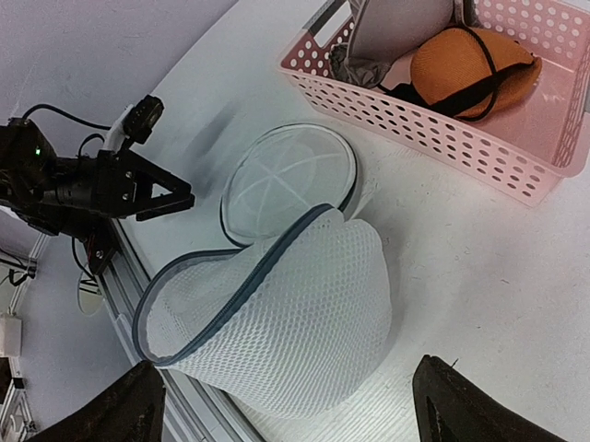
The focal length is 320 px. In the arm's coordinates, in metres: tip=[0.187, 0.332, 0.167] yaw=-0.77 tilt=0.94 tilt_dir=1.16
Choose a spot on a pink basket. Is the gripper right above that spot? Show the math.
Pink basket: at (521, 151)
Spot straight below the gripper: (375, 359)
Offset right in the picture ≈ 0.126 m
Offset up in the picture ≈ 0.116 m
Picture right, in the arm's axes = (cos(yaw), sin(yaw)) = (cos(-0.77), sin(-0.77)) = (0.718, -0.696)
Picture up, in the arm's axes = (-sin(yaw), cos(yaw)) = (0.696, 0.718)
Move = offset right × picture right + offset up × picture up = 0.126 × (0.718, -0.696) + 0.116 × (0.696, 0.718) = (0.171, -0.004) m
Target = tip + move = (0.187, 0.332) + (0.171, -0.004) = (0.358, 0.328) m
Distance to move = √(0.171² + (-0.004)²) = 0.171 m
Lined up (within 0.02 m)? 0.171 ≥ 0.02, so no
